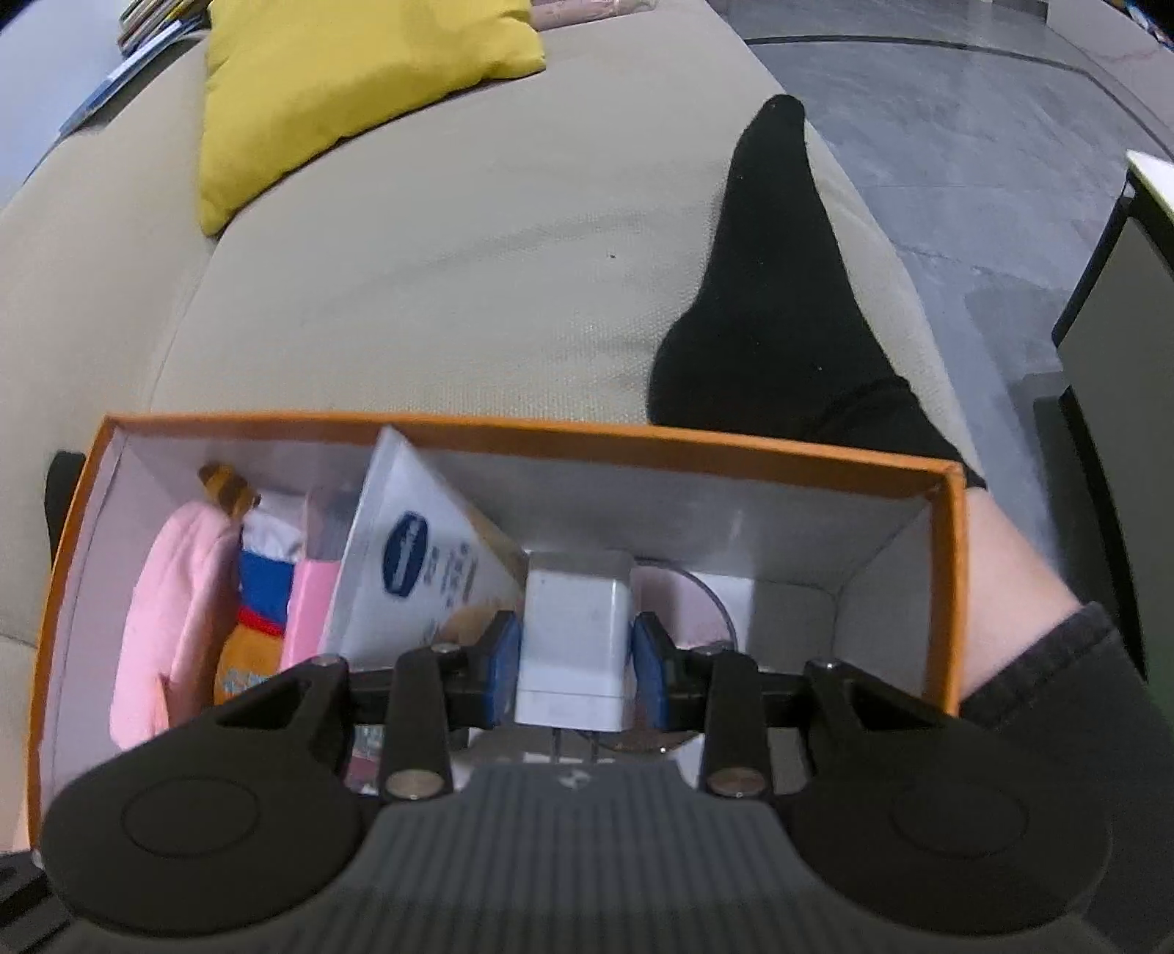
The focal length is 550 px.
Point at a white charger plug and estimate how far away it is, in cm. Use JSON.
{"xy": [577, 638], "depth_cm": 13.0}
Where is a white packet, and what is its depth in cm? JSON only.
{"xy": [417, 573], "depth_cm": 12.5}
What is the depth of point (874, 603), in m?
0.13
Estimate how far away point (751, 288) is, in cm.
21.4
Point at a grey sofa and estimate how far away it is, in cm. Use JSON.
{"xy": [478, 257], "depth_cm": 29.8}
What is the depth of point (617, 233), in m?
0.28
